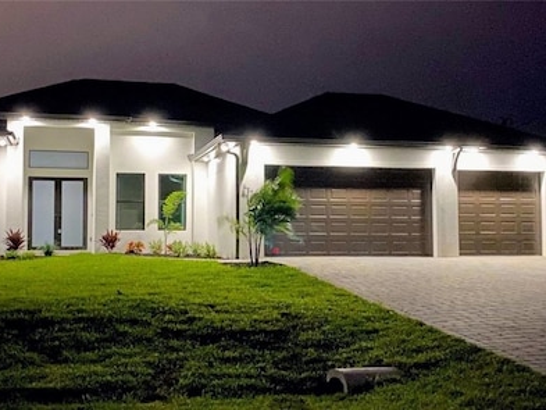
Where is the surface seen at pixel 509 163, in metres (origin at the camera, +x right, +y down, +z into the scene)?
(6.47, -1.15, 19.74)

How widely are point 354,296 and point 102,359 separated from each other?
16.3 feet

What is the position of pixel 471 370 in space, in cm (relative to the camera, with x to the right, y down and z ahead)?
(217, 181, 783)

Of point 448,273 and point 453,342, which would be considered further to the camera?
point 448,273

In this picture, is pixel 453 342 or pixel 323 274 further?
pixel 323 274

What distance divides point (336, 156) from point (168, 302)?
348 inches

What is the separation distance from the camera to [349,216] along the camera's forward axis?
18.6 m

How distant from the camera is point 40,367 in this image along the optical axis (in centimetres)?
771

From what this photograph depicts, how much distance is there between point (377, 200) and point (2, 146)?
395 inches

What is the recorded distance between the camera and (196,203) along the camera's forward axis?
20066 millimetres

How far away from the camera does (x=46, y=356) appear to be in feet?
26.6

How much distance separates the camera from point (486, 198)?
775 inches

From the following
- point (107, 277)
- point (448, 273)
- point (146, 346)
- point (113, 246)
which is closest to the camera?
point (146, 346)

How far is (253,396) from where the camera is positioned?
23.4ft

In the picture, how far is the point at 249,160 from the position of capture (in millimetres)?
17424

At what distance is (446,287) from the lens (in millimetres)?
13355

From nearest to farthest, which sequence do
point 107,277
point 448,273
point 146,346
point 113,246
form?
point 146,346 → point 107,277 → point 448,273 → point 113,246

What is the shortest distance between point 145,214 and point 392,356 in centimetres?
1252

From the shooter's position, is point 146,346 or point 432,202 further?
point 432,202

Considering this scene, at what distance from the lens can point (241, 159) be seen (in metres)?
17.4

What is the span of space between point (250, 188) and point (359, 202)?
3.18 m

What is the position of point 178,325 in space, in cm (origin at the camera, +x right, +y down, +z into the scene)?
(-126, 162, 931)

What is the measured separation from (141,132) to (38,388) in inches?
531
